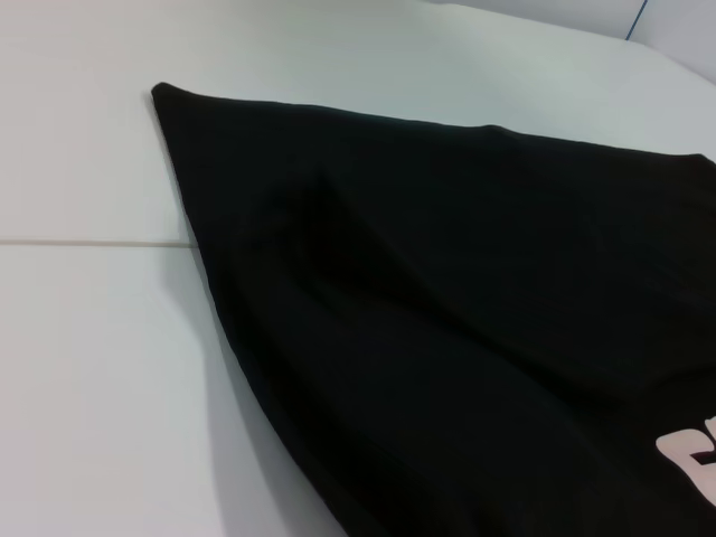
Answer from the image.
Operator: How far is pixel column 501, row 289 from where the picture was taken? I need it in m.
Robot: The depth is 0.377 meters.
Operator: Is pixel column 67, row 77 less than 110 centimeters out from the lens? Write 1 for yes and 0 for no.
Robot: 1
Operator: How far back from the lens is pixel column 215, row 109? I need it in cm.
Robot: About 45.4 centimeters from the camera.
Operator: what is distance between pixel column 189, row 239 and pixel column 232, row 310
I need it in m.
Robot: Straight line: 0.059 meters.
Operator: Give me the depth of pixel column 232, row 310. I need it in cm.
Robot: Roughly 29.7 centimeters from the viewpoint.
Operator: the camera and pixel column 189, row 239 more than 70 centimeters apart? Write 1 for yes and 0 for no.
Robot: 0
